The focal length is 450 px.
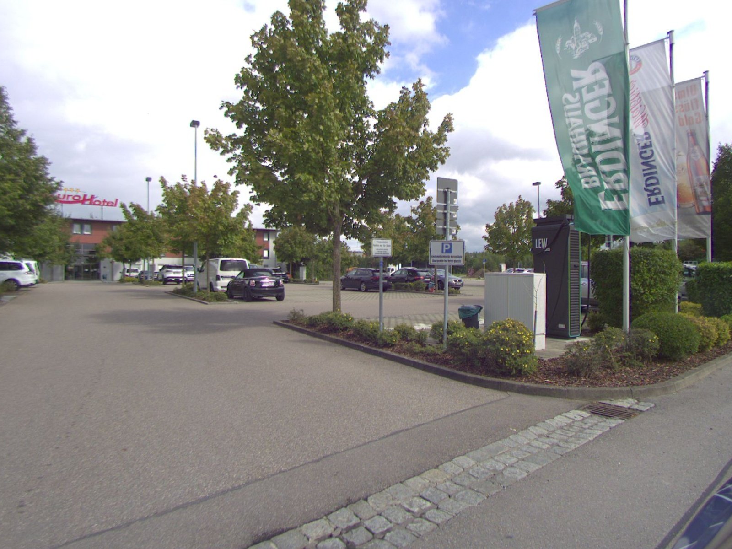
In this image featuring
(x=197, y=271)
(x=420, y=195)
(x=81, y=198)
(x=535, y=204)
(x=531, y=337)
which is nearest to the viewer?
(x=531, y=337)

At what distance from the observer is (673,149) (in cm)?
1010

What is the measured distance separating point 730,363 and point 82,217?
72679 mm

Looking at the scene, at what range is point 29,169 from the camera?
1732cm

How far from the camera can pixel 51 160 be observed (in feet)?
57.4

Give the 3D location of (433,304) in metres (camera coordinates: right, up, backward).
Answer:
(2.67, -1.11, -18.02)

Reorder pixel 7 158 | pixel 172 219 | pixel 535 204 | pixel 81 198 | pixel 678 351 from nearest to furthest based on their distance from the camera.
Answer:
pixel 678 351 < pixel 7 158 < pixel 172 219 < pixel 535 204 < pixel 81 198

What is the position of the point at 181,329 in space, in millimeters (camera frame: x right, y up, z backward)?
(-4199, -1203, -10330)

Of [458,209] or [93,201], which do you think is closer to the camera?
[458,209]

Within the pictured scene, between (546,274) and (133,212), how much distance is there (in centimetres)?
3286

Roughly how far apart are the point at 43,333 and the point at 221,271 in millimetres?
13175

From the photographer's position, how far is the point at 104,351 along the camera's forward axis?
25.1 feet

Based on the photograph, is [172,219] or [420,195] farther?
[172,219]

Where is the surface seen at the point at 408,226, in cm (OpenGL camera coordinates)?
(259, 282, -2781)

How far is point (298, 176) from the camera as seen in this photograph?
27.2ft

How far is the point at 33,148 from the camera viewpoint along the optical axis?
1761 centimetres

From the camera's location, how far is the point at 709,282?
10544 millimetres

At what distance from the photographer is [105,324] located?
11.3 meters

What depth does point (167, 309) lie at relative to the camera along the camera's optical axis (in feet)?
49.1

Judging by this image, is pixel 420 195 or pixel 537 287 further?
pixel 420 195

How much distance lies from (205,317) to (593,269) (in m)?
9.78

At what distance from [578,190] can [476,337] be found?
3.59 meters

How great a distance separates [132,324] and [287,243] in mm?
32922
